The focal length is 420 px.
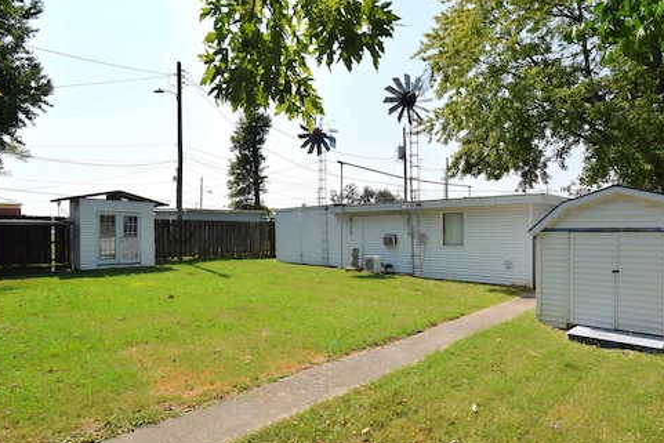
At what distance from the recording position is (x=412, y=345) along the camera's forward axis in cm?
618

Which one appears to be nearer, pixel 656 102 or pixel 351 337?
pixel 351 337

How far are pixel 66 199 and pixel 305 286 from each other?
10.0 m

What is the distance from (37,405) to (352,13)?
175 inches

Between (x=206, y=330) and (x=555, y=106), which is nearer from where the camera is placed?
(x=206, y=330)

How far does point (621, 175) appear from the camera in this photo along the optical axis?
12639 mm

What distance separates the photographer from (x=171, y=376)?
491 centimetres

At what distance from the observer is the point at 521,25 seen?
13593 mm

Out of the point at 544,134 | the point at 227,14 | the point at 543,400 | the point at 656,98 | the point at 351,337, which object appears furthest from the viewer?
the point at 544,134

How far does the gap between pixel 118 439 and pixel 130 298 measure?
702 centimetres

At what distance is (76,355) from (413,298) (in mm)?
7041

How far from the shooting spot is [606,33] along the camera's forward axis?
307cm

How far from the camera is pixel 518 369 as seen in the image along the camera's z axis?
500 cm

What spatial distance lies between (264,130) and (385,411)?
1506 inches

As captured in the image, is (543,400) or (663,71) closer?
(543,400)

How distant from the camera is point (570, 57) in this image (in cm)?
1332

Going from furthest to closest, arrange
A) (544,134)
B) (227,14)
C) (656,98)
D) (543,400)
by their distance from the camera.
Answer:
(544,134) > (656,98) > (543,400) > (227,14)

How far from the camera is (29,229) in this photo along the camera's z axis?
1603cm

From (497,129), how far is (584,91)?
2594mm

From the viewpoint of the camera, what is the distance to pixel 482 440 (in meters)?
3.27

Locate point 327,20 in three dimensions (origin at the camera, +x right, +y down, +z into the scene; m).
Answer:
(-0.02, -1.23, 2.60)

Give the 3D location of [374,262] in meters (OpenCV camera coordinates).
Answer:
(1.64, 1.57, 15.54)

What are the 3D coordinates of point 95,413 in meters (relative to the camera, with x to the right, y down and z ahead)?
(-2.15, 1.76, 3.90)
